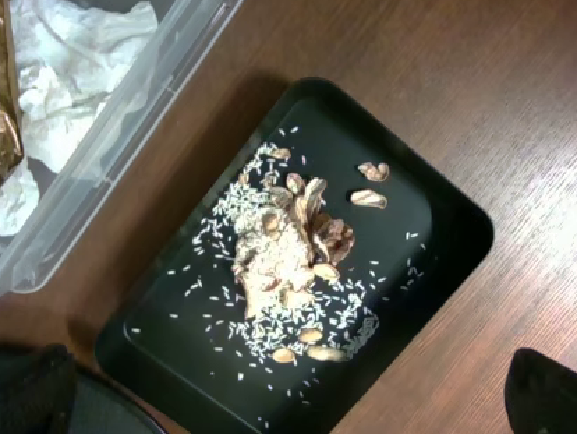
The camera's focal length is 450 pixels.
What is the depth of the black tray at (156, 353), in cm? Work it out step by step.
Real size ≈ 27.8 cm
Edge pixels: (184, 425), (407, 146)
Size in the image = sqrt((407 - 184)^2 + (425 - 146)^2) = 357 px
Depth = focal length * real size / size in the image = 450 * 27.8 / 357 = 35.0 cm
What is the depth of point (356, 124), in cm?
34.4
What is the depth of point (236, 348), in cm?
37.7
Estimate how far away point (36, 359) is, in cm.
8.3
